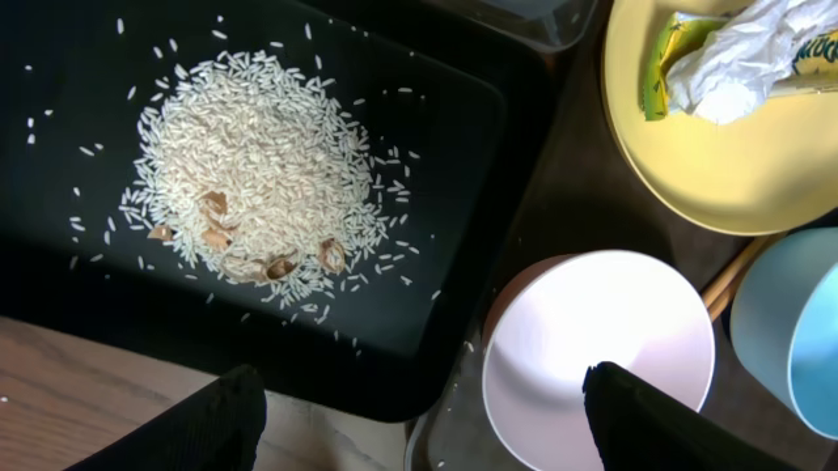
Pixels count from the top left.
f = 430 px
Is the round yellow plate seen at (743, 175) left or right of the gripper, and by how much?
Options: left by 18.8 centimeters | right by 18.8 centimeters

right by 18.8 centimeters

